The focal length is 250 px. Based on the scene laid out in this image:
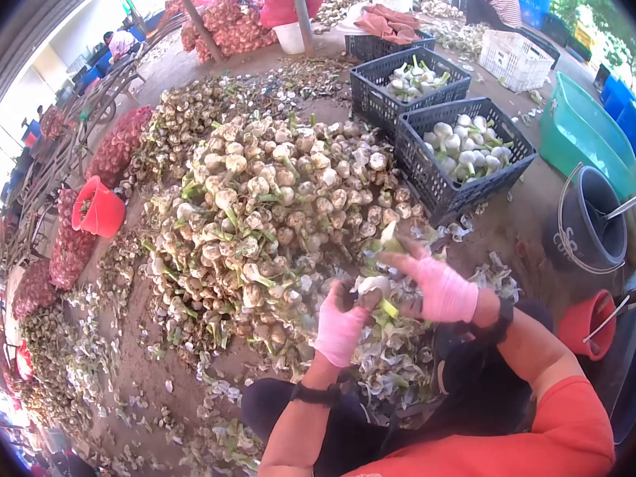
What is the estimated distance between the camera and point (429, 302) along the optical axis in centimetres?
29.4

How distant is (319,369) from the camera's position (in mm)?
283

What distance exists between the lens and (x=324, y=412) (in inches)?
10.78

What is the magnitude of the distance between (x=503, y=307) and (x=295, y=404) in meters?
0.31

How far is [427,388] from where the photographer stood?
1.903 feet

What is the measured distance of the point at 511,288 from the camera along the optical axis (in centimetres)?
59.7

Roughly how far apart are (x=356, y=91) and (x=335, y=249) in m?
0.62

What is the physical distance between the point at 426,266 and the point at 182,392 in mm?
920

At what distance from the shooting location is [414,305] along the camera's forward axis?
309mm

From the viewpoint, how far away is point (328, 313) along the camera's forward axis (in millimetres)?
326

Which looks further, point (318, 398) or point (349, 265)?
point (349, 265)

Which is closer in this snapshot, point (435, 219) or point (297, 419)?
point (297, 419)

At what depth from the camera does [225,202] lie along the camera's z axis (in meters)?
0.62

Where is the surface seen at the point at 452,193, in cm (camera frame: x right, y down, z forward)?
(34.0, -11.3, 54.4)

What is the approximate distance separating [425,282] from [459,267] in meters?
0.51

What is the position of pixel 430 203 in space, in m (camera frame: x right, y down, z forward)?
(0.353, -0.109, 0.703)

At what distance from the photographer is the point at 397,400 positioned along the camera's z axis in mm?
574

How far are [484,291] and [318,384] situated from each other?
25.3 cm

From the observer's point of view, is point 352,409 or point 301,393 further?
point 352,409

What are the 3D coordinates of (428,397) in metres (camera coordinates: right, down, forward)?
(0.329, 0.477, 0.561)

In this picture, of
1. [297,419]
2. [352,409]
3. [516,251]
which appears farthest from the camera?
[516,251]

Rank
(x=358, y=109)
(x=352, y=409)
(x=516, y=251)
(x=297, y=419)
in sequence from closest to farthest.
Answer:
(x=297, y=419) → (x=352, y=409) → (x=516, y=251) → (x=358, y=109)

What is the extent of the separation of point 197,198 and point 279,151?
0.30 m
